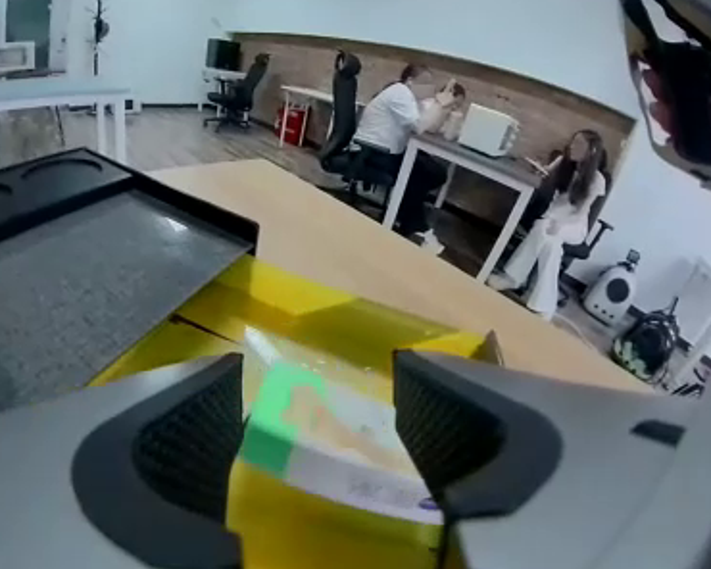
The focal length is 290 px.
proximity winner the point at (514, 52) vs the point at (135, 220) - The point at (135, 220).
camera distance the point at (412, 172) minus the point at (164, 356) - 1.81 meters.
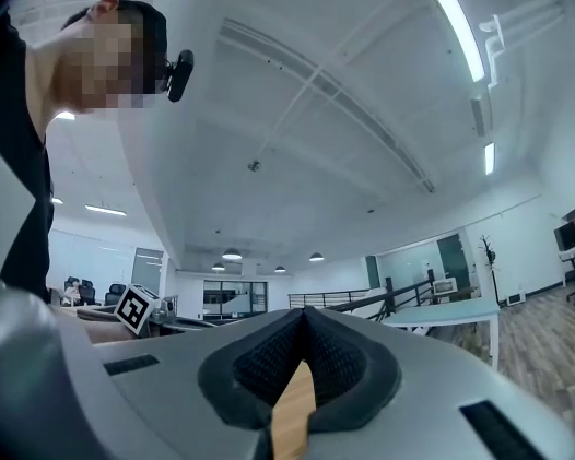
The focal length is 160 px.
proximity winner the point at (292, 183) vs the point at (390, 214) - The point at (292, 183).
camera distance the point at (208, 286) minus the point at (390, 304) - 2.17 meters.
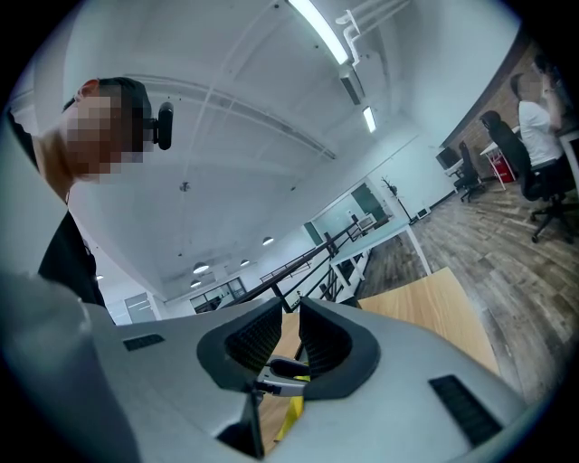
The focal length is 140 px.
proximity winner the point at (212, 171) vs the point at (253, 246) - The point at (212, 171).
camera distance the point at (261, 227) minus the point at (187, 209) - 4.08 meters.
